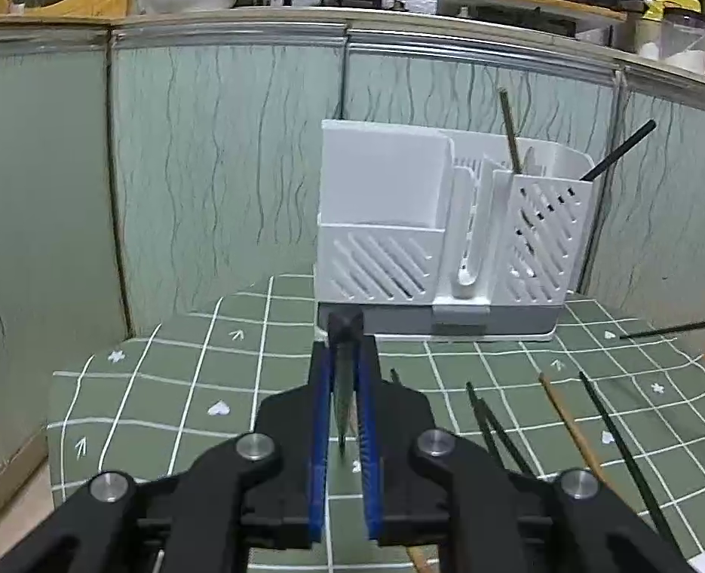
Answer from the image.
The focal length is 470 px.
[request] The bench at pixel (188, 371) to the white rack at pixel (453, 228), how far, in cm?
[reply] 24.8cm
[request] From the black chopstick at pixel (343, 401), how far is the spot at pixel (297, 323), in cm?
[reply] 30.9cm
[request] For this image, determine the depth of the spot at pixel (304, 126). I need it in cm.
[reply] 72.3cm
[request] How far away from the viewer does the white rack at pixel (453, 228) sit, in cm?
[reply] 38.3cm
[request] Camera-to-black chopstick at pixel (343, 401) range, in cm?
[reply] 13.2cm
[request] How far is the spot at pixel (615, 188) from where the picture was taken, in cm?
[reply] 67.1cm
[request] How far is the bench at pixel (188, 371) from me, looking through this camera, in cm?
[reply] 35.0cm
